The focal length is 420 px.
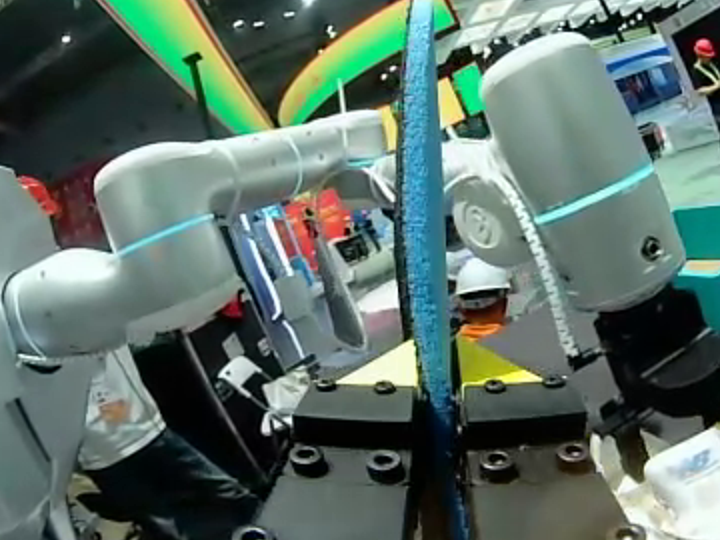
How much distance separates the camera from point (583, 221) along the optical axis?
233 millimetres

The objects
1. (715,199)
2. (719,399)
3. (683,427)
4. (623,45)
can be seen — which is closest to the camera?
(719,399)

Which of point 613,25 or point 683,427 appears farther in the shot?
point 613,25

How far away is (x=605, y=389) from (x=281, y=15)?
773.7 cm

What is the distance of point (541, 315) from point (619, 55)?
8311 millimetres

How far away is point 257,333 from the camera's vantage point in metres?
2.753

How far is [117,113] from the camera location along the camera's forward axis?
629.4 centimetres

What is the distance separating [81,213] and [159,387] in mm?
5450

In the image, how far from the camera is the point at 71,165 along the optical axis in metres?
5.919

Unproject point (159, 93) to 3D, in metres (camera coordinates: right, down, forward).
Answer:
(-3.805, -2.964, 6.653)

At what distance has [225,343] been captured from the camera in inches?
91.88

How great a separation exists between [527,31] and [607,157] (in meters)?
9.137

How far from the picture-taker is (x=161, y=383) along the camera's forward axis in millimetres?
2034

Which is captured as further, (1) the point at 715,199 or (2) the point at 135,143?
(2) the point at 135,143

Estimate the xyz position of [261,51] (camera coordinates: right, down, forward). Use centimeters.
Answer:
(-202.7, -400.5, 713.5)

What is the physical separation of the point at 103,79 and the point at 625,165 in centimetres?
825.2

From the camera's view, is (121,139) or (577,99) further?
(121,139)

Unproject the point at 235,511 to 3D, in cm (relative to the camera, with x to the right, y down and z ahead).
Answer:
(-46.5, 85.6, 127.6)

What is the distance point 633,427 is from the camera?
0.269m

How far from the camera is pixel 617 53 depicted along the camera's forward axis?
6453 mm

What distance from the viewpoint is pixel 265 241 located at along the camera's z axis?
7476 millimetres

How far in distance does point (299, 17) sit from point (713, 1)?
741.4 cm

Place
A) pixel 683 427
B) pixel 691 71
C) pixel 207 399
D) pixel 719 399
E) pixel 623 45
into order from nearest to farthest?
pixel 719 399 < pixel 683 427 < pixel 207 399 < pixel 691 71 < pixel 623 45
